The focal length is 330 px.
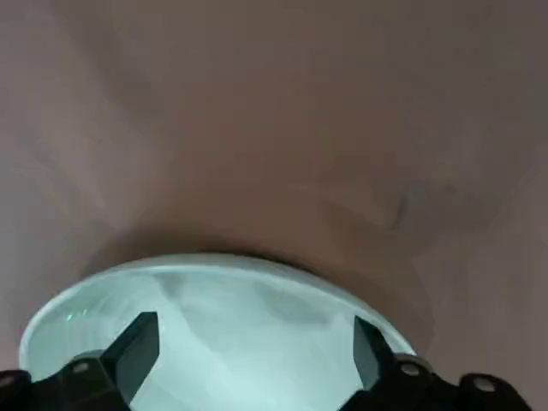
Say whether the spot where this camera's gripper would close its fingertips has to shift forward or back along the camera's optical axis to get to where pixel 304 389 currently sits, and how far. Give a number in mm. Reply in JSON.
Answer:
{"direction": "forward", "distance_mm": 21}

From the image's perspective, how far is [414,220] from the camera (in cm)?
12.9

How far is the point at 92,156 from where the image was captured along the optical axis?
0.404 ft

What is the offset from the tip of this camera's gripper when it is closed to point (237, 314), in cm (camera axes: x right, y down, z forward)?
(-1.0, -0.1, 0.2)

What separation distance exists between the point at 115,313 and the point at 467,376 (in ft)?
0.483

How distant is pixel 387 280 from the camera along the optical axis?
5.73 inches

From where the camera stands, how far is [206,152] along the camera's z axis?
11.9 centimetres

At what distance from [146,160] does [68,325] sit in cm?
9.3

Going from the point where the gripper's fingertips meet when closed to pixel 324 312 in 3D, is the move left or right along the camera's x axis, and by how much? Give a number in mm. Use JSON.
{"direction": "right", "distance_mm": 31}

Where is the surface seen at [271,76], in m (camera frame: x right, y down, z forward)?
(-0.001, -0.042, 0.104)

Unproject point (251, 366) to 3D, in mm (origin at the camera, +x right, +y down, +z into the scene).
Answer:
(-13, 84, 177)

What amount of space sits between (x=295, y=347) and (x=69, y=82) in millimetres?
147

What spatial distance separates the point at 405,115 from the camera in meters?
0.108

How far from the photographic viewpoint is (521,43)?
0.095 m

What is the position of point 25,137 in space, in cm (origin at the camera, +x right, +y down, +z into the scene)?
(-9.2, -2.7, 12.1)

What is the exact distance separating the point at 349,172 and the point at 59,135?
0.106m

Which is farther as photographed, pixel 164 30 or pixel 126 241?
pixel 126 241

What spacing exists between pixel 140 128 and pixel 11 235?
86 millimetres

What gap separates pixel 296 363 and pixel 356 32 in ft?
0.499

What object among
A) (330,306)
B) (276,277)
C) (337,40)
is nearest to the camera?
(337,40)

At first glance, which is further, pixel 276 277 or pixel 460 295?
pixel 460 295

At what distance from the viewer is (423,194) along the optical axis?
0.123 metres

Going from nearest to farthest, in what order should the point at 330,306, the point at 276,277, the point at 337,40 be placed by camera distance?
1. the point at 337,40
2. the point at 276,277
3. the point at 330,306

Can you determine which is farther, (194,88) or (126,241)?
(126,241)

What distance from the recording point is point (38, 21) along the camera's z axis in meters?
0.100

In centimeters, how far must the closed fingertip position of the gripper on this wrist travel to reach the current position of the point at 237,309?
1.0

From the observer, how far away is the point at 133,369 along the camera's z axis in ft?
0.383
